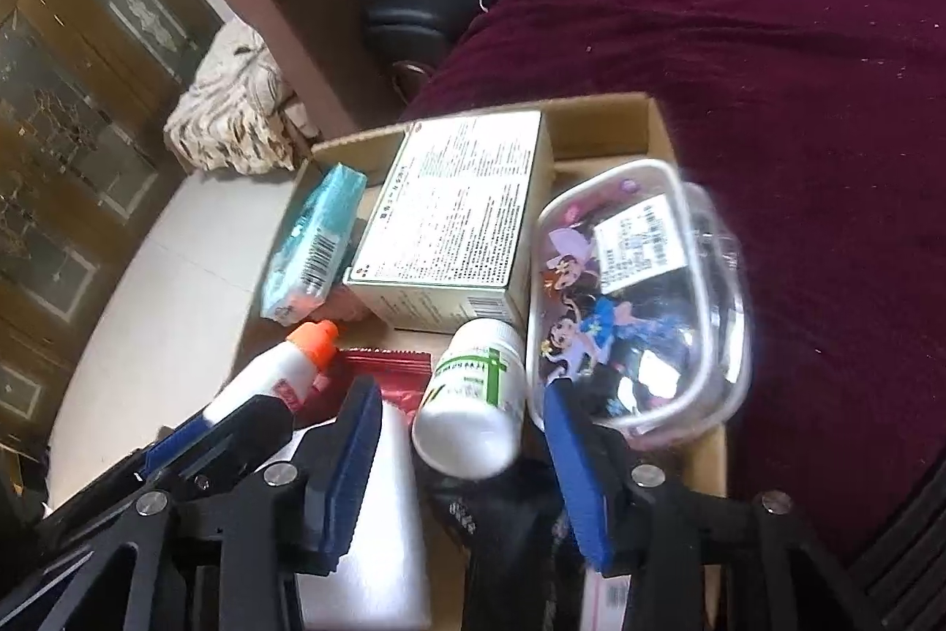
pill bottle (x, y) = 475,397
